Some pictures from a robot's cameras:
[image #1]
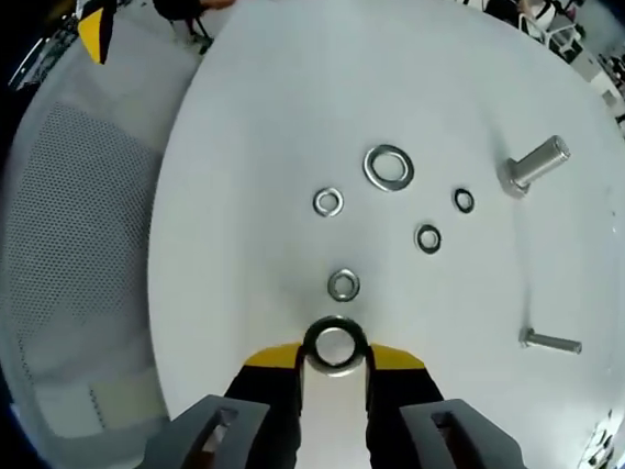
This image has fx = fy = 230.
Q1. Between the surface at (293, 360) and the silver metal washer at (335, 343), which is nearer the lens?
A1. That would be the surface at (293, 360).

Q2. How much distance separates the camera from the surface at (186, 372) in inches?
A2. Somewhere near 5.1 inches.

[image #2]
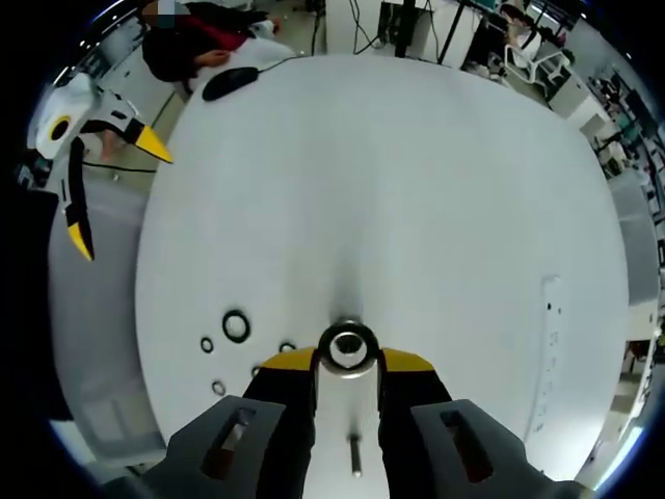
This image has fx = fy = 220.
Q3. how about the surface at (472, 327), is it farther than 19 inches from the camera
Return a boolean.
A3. false

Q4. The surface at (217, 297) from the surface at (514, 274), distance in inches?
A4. Just about 13.4 inches.

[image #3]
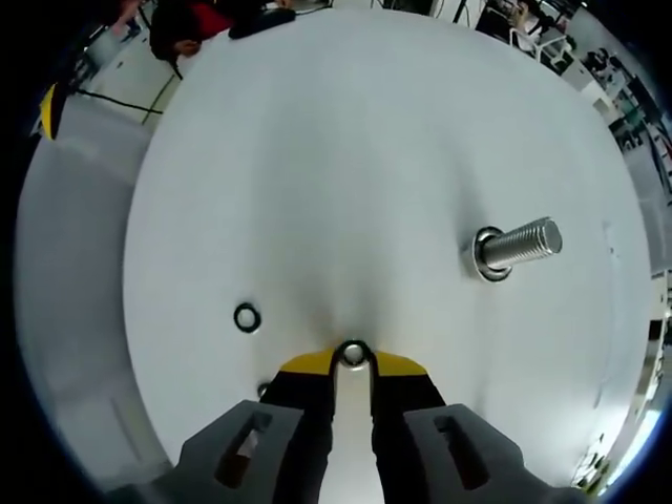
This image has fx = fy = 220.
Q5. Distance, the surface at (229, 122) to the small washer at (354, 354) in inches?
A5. approx 8.1 inches

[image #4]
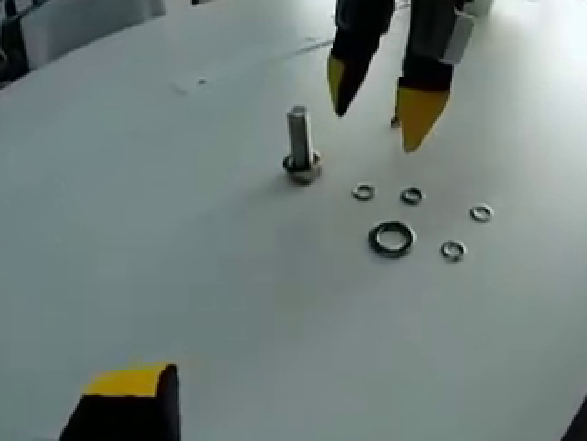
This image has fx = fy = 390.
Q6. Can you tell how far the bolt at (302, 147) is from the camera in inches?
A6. Close to 13.0 inches.

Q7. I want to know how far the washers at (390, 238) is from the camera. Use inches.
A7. Roughly 11.4 inches.

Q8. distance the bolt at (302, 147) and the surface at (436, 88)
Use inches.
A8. My estimate is 5.5 inches.

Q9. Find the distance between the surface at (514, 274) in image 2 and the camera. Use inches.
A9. It's 8.1 inches away.

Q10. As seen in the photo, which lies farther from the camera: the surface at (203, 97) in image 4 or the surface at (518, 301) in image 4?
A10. The surface at (203, 97) in image 4, by depth.

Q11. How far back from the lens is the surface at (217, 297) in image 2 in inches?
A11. Depth: 8.0 inches.

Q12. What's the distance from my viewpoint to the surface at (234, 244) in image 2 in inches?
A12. Around 8.5 inches.

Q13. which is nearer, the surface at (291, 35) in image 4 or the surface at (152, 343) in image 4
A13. The closer one is the surface at (152, 343) in image 4.

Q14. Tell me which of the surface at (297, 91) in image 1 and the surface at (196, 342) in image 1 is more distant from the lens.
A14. My answer is the surface at (297, 91) in image 1.

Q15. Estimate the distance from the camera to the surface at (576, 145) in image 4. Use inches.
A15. Roughly 13.9 inches.

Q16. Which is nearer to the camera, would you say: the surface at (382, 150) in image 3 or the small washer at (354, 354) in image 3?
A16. The small washer at (354, 354) in image 3 is nearer.

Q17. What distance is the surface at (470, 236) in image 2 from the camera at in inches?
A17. It's 8.5 inches away.

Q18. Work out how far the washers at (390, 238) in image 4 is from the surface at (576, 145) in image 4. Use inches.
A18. 10.9 inches or so.

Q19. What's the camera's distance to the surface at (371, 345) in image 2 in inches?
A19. Its depth is about 4.7 inches.

